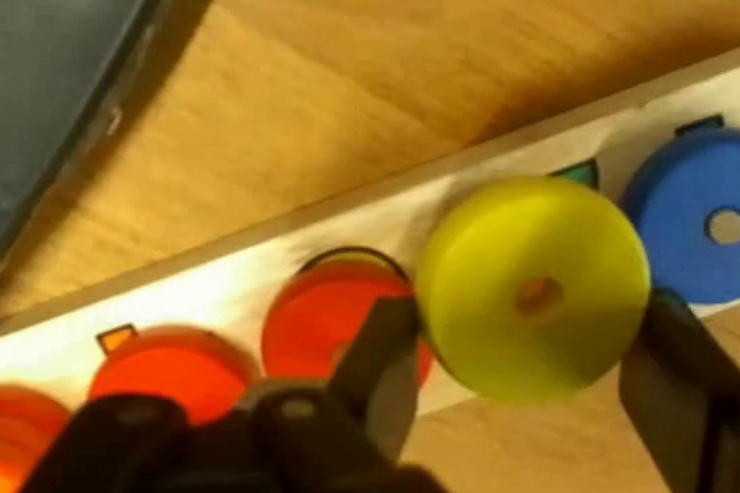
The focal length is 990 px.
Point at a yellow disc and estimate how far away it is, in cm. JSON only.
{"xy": [499, 283], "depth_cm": 15.1}
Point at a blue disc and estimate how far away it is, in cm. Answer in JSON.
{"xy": [696, 203], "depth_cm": 20.0}
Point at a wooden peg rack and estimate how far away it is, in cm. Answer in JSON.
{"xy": [227, 298], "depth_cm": 21.7}
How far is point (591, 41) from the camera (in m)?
0.21
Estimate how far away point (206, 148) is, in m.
0.22
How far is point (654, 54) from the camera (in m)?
0.21
